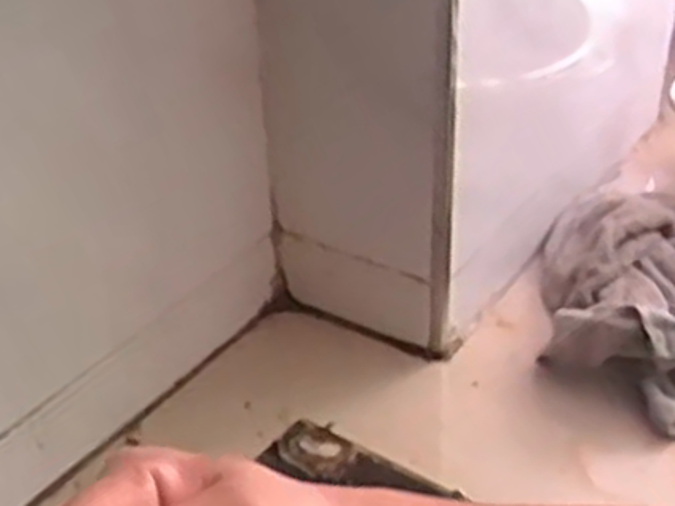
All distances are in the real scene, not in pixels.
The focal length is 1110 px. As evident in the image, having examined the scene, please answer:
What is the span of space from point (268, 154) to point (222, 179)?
0.164 ft

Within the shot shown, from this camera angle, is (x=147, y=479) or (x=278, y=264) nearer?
(x=147, y=479)

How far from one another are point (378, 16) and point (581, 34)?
1.364ft

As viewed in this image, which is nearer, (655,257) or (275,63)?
(275,63)

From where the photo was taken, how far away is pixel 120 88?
29.90 inches

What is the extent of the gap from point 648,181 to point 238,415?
0.66 metres

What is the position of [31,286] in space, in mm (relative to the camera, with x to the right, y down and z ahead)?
(-201, 22, 735)

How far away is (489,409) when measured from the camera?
0.88 metres

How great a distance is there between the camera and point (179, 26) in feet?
2.57

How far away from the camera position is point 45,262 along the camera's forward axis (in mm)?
740

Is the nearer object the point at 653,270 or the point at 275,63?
the point at 275,63

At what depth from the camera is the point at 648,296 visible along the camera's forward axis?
90.4 centimetres

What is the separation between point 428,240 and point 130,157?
9.30 inches

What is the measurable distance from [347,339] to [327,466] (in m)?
0.16

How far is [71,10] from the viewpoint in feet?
2.30

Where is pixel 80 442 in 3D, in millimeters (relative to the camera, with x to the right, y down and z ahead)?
(-188, 139, 813)

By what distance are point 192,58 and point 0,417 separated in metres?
0.28

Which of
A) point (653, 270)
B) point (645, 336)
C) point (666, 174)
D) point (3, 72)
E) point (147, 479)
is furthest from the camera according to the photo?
point (666, 174)

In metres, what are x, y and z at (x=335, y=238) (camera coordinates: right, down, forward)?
(-0.001, -0.012, 0.923)

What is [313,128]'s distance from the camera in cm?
87.5

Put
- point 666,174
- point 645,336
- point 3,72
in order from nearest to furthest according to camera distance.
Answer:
point 3,72, point 645,336, point 666,174

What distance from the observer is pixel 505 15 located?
3.755 feet

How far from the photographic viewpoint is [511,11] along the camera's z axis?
1.14m
